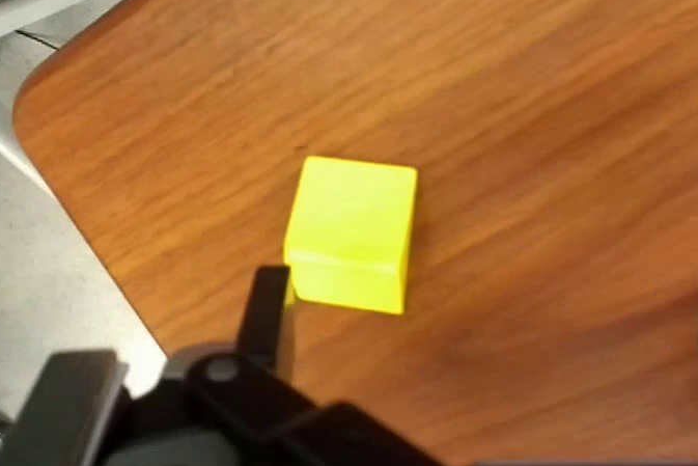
I'd like to know the width of the yellow block.
3.1 cm.
How far is the yellow block from me, looking through this camera?
A. 12.5 cm
B. 18.4 cm
B.
